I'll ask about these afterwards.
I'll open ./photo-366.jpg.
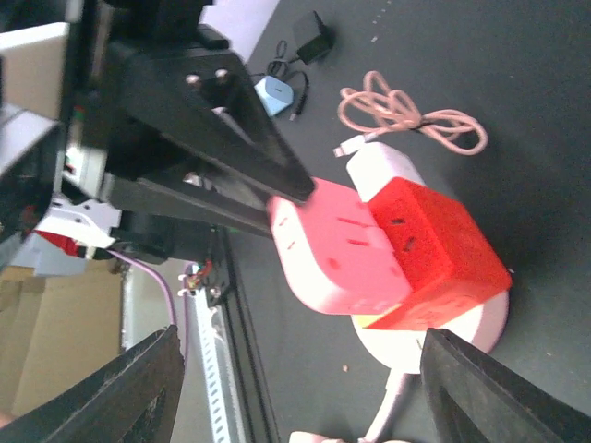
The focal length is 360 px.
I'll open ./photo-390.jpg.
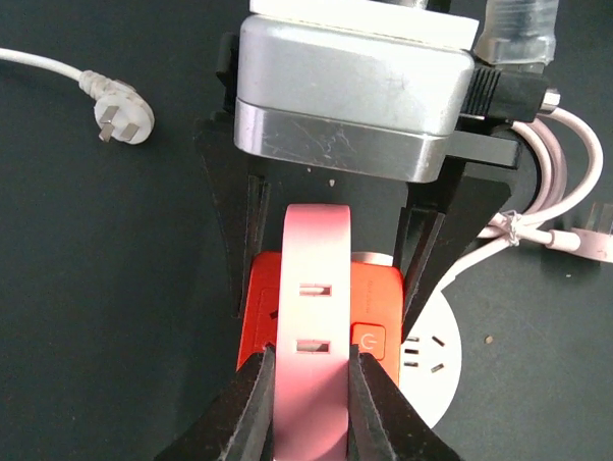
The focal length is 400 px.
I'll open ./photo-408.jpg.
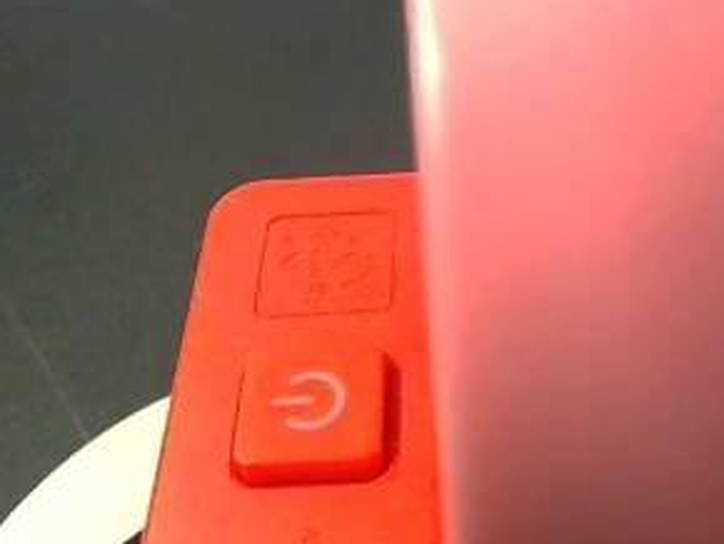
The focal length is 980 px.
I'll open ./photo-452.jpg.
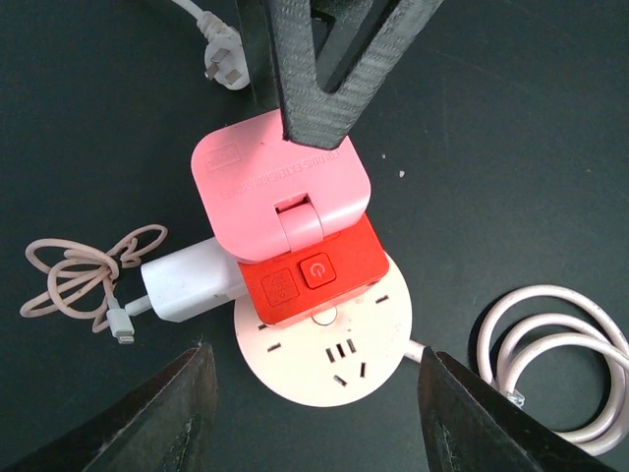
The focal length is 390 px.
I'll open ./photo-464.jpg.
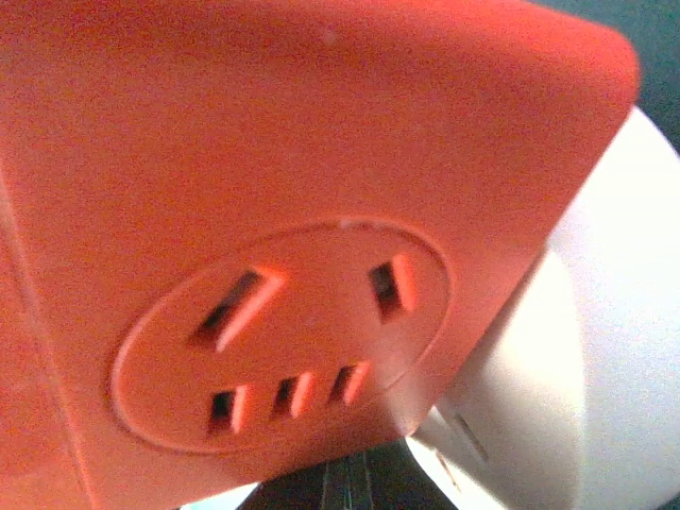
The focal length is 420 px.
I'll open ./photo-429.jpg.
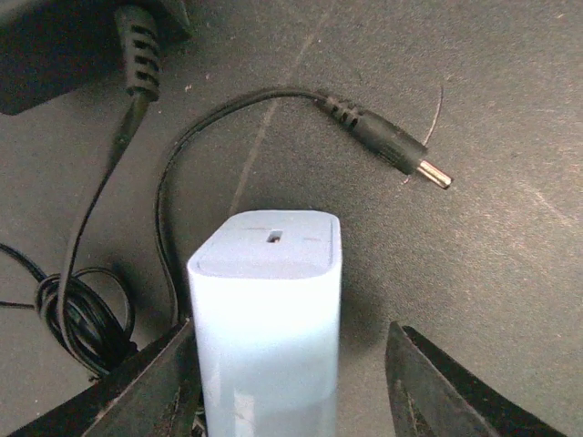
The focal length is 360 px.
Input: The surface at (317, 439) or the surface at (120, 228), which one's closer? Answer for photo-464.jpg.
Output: The surface at (120, 228).
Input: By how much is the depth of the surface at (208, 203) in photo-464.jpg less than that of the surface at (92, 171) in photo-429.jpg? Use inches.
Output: 2.5 inches.
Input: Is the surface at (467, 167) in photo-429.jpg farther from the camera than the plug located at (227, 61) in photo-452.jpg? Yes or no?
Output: No.
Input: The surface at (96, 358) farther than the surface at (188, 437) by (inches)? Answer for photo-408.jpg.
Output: 4.9 inches.
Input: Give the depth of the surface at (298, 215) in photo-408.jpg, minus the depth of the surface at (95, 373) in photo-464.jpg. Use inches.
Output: 2.0 inches.
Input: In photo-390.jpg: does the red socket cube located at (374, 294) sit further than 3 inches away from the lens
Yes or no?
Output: Yes.
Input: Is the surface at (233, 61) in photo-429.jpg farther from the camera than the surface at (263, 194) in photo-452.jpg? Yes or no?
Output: No.
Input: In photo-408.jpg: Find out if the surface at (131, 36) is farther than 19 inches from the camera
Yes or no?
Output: No.
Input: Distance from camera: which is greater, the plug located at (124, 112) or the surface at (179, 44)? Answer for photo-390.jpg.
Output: The surface at (179, 44).
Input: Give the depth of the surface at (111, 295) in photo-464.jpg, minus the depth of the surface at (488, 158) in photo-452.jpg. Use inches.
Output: -9.3 inches.
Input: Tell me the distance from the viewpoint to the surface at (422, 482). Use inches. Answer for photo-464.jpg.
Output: 2.1 inches.
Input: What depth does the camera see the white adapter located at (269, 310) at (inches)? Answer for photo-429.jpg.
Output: 2.3 inches.
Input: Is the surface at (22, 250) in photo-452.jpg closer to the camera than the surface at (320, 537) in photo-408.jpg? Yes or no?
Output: No.
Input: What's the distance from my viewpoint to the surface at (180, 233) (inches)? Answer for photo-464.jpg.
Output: 1.4 inches.
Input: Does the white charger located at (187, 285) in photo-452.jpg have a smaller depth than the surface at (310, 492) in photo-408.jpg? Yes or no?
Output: No.
